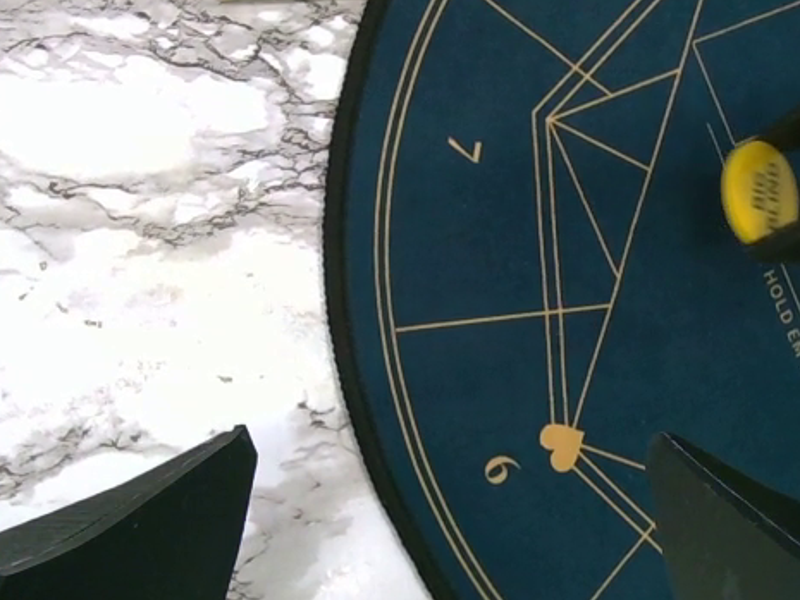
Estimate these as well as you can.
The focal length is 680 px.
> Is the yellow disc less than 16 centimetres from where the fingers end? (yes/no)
no
